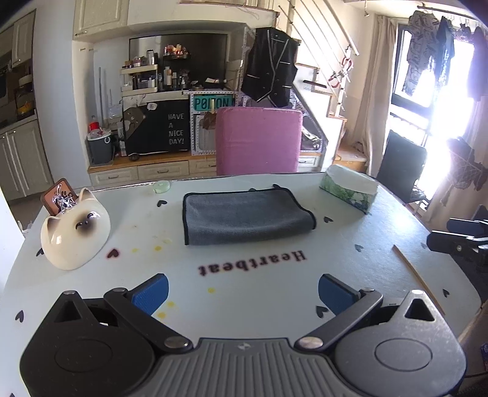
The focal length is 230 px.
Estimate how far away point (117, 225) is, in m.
0.483
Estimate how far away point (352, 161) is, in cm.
244.8
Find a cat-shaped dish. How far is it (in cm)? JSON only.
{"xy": [75, 237], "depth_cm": 34.6}
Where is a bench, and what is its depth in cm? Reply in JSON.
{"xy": [381, 232], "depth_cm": 54.3}
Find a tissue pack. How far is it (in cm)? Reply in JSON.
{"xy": [351, 186], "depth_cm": 59.9}
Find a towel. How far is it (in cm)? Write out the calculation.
Location: (247, 217)
Edges: (182, 221), (306, 209)
Size in the image = sqrt((306 - 182)^2 + (221 - 209)^2) = 125 px
Actual size: about 29.4 cm
Distance from the camera = focal length * actual size / size in the image = 230 * 29.4 / 125 = 54.1 cm
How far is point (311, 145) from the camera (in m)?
2.254
